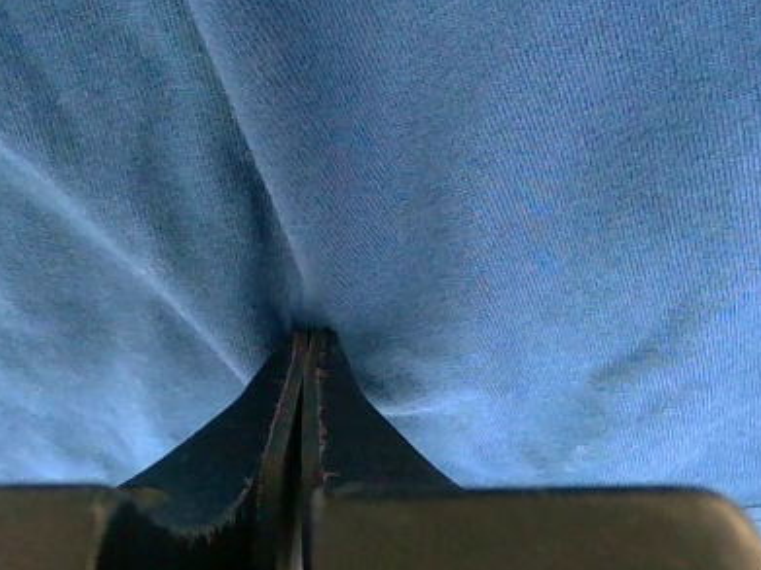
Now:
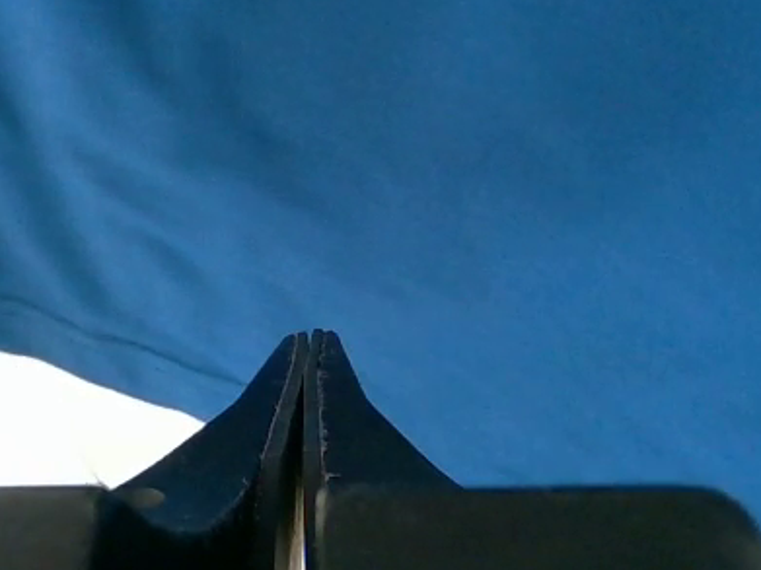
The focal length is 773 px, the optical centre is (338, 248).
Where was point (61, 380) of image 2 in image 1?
out of view
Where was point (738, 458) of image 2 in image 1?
hidden
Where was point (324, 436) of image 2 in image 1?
on the gripper
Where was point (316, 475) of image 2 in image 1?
on the gripper
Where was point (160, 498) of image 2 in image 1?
on the gripper
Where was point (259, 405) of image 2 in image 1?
on the gripper
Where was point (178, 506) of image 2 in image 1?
on the gripper
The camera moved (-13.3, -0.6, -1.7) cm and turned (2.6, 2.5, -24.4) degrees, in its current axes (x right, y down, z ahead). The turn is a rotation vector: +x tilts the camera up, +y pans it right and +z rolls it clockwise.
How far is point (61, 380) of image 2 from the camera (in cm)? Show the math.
In image 1: out of view, so can't triangulate
Depth ≈ 27.7 cm
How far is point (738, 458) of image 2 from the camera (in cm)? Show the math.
In image 1: hidden, so can't triangulate
Depth ≈ 19.6 cm
